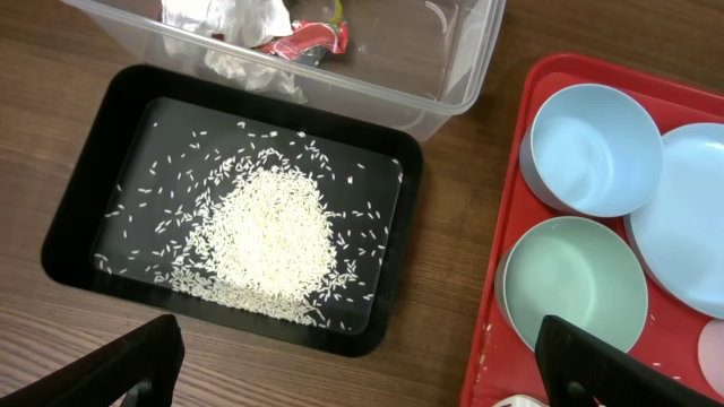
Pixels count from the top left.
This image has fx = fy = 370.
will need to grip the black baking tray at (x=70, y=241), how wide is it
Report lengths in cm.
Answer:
19.6 cm
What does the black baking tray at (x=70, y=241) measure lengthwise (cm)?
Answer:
28.2 cm
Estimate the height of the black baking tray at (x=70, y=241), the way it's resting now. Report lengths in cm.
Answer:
3.2 cm
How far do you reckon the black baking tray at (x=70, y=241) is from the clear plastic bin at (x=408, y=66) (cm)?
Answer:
34.3 cm
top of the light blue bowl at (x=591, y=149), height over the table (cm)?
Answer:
4.6 cm
